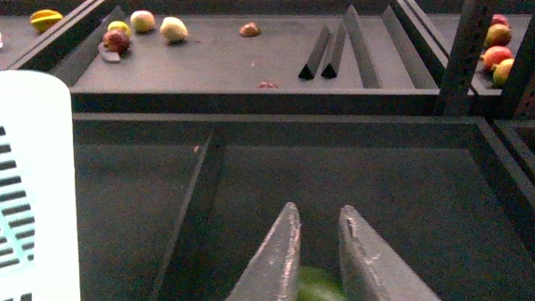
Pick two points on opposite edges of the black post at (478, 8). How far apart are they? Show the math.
Real size ≈ 5.2 cm
Endpoints: (464, 4), (492, 13)
Size in the image = √((492 - 464)² + (13 - 4)²) = 29 px
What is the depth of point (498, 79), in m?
1.005
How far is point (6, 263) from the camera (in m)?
0.342
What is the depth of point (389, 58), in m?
1.183
